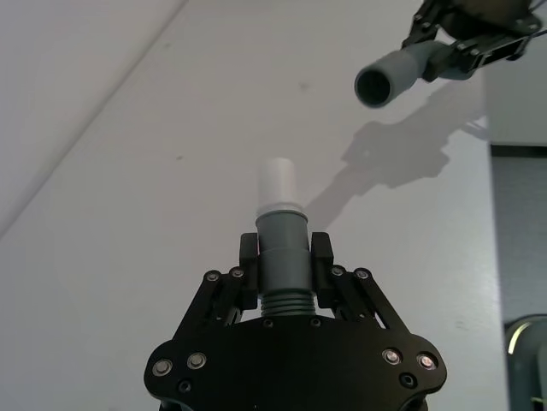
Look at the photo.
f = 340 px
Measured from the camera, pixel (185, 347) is 4.1 in away.
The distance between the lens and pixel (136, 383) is 9.7 in.
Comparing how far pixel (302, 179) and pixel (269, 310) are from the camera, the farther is pixel (302, 179).
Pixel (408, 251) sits 10.6 in from the camera.
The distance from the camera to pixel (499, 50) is 9.4 in.
